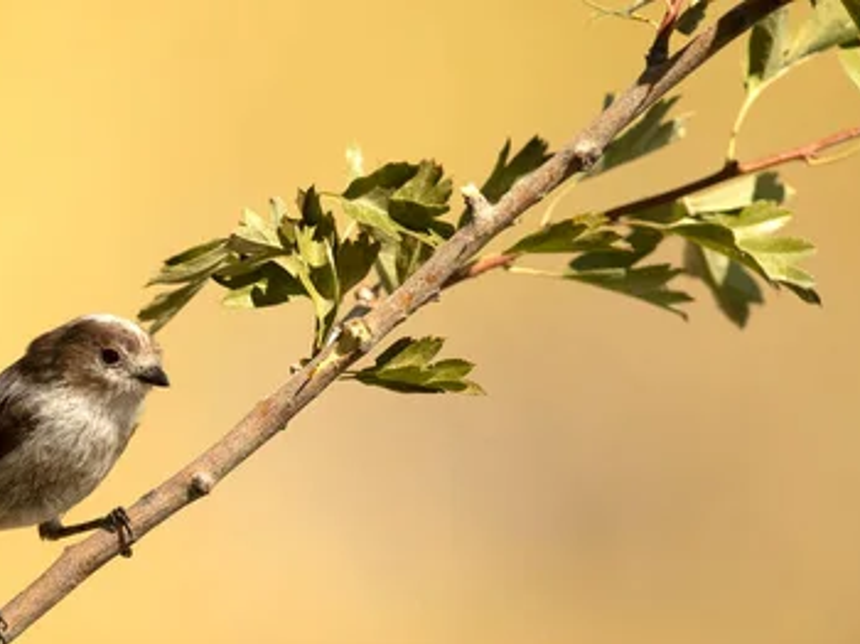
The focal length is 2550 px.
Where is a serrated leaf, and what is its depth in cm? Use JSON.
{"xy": [753, 244], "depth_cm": 54.6}
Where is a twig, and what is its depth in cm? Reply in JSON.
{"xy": [701, 185], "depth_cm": 55.2}
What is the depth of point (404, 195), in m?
0.539
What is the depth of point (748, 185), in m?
0.573
